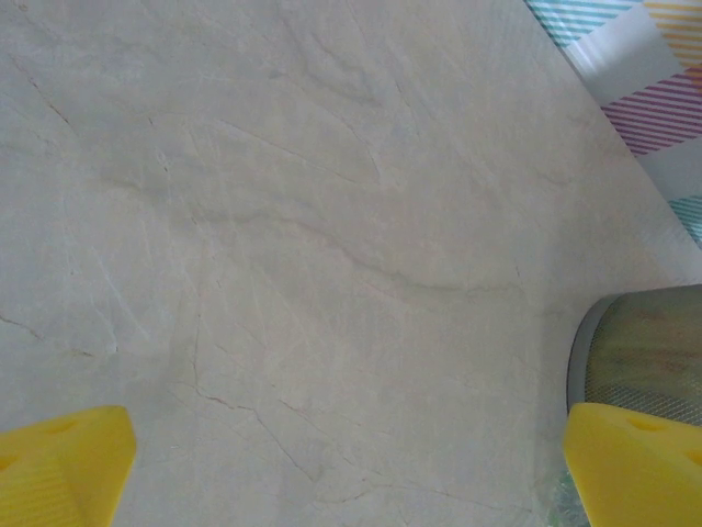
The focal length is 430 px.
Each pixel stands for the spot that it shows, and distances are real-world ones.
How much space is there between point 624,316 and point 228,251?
0.358m

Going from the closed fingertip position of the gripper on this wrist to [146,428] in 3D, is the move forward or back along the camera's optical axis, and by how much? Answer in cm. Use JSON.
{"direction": "forward", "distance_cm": 12.9}

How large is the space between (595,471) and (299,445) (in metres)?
0.207

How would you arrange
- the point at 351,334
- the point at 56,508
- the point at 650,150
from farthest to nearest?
1. the point at 650,150
2. the point at 351,334
3. the point at 56,508

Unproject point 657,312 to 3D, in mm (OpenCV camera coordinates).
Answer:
(272, 41, 370)

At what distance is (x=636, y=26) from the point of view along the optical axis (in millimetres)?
419

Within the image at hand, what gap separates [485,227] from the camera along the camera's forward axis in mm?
369

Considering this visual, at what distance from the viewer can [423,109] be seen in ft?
1.143

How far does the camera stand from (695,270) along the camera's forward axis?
56.6cm

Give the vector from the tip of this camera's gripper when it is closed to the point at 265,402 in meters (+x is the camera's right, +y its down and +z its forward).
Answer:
(-0.048, 0.046, 0.162)

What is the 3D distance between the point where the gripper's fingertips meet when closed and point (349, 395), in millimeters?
197

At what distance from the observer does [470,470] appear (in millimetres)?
328

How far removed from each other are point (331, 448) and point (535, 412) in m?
0.202

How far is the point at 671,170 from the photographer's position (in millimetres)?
526

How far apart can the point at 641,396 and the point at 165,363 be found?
1.178 feet

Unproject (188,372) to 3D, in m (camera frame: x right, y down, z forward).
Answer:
(-0.086, 0.059, 0.235)

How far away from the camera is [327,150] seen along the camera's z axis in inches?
11.71

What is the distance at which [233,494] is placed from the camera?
0.239 m

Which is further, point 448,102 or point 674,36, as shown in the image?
point 674,36

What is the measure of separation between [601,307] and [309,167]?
326 mm

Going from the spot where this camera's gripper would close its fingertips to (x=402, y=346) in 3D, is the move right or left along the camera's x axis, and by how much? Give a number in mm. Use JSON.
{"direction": "right", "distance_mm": 40}

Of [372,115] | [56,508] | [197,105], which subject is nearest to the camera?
[56,508]

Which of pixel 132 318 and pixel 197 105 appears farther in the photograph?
pixel 197 105

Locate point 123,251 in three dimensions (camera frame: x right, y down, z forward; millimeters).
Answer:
(-117, -7, 226)

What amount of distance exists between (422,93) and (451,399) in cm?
24.3

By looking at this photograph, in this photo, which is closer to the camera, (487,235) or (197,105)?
(197,105)

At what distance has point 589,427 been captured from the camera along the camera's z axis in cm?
8.5
